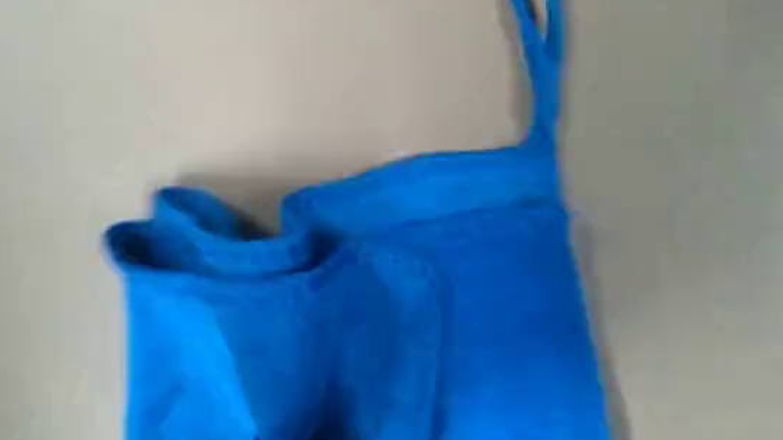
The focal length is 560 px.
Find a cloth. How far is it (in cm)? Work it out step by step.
Pixel: (408, 322)
Edge pixels: (129, 340), (578, 277)
Apparent span = √((578 - 129)² + (340 - 277)²) = 453 px
Real span ≈ 13.0 cm
Depth = focal length × real span / apparent span = 560 × 13.0 / 453 = 16.1 cm
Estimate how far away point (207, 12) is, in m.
0.155
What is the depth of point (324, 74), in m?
0.152
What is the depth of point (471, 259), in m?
0.154
